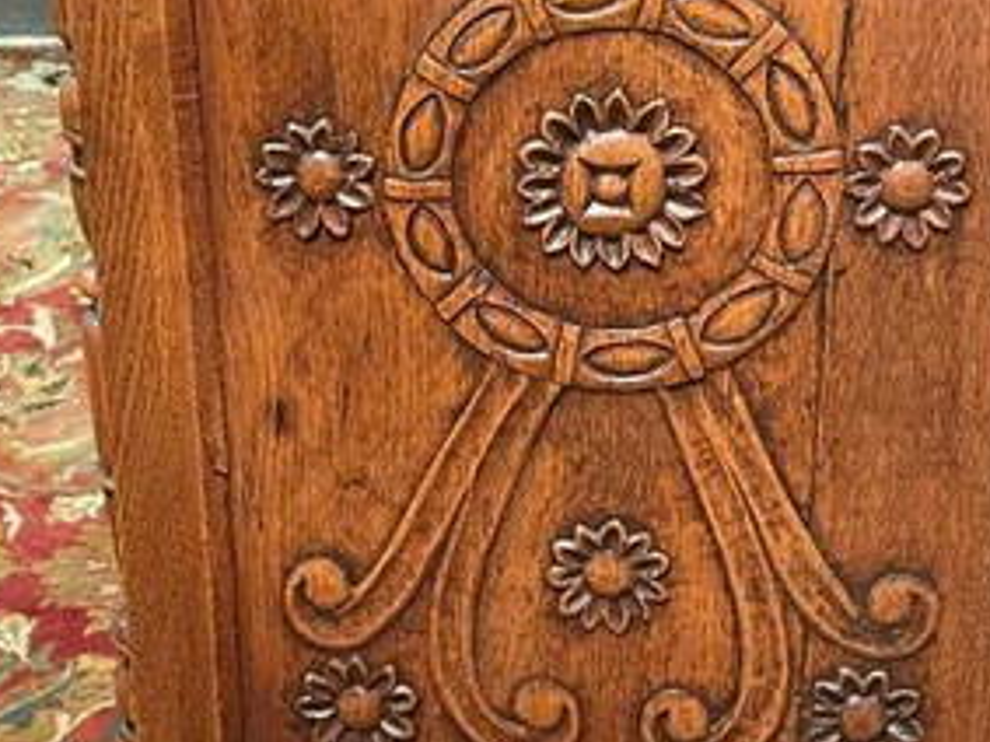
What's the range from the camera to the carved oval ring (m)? 1.20 m
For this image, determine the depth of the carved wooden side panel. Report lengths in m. 1.20 m
